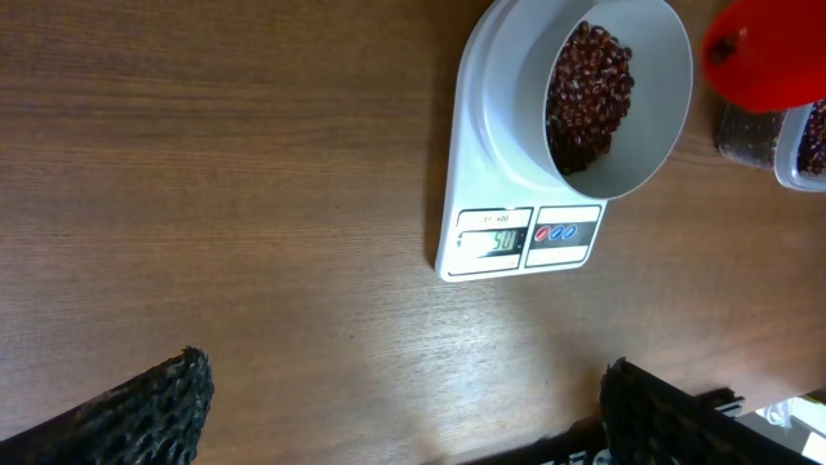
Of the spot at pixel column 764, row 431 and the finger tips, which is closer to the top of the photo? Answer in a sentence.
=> The finger tips are nearer the top of the photo than the spot at pixel column 764, row 431.
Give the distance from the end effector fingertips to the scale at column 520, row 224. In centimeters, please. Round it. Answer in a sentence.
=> Measured at the fingertips, my distance to the scale at column 520, row 224 is 25 cm.
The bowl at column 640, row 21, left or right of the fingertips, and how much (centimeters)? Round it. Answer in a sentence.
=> The off-center distance of the bowl at column 640, row 21 from the gripper centerline is 14 cm to the right.
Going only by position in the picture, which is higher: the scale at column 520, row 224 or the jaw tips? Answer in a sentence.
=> The scale at column 520, row 224 is higher in the picture.
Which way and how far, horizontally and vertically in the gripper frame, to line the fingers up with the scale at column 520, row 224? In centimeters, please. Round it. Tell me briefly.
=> It's 8 cm to the right and 7 cm down.
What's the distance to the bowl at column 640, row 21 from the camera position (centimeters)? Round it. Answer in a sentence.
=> From the viewpoint of this photo, the bowl at column 640, row 21 is 26 cm away.
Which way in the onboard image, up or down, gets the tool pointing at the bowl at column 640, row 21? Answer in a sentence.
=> In this camera frame, the fingers aim at the bowl at column 640, row 21 once they move up.
